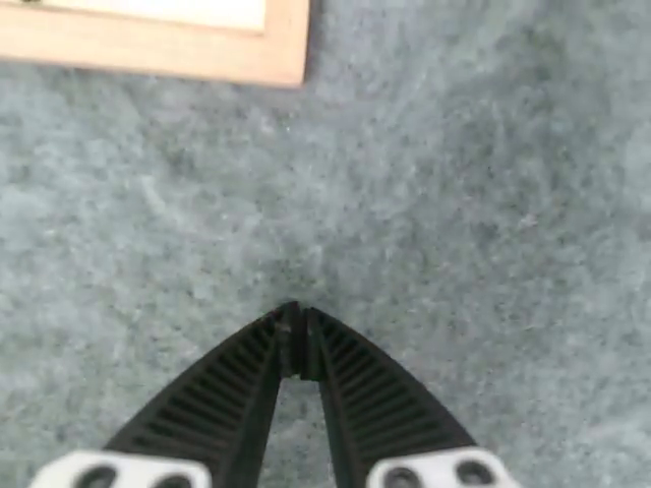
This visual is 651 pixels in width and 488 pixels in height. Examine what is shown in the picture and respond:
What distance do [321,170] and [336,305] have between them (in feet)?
0.117

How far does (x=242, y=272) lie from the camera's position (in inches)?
4.62

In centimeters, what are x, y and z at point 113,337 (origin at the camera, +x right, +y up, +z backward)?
(-5.6, -2.4, -11.7)

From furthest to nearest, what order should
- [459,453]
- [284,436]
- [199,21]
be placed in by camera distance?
[284,436] > [199,21] > [459,453]

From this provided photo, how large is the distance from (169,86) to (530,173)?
0.092 meters

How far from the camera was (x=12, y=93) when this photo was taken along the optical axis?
10.3 centimetres

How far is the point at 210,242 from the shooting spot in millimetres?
115

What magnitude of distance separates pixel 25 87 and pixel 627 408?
0.184 meters

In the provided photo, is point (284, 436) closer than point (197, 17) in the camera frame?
No

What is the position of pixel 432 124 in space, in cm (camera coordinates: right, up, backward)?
(2.4, 3.0, -11.5)

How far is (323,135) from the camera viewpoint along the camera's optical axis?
0.113 meters

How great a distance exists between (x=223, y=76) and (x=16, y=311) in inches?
3.03

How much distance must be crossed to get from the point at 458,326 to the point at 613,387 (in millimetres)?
54

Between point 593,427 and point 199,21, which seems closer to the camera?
point 199,21

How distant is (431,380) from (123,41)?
0.374 ft

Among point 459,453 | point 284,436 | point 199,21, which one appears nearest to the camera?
point 459,453

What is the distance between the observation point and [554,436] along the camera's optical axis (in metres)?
0.139

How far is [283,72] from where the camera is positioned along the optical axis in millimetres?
102

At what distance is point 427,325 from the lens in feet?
0.415

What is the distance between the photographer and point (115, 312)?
0.116 meters

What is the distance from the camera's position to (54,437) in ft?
0.398

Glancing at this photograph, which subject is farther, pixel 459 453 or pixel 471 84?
pixel 471 84

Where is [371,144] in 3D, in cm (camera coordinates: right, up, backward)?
(0.9, 2.5, -11.4)
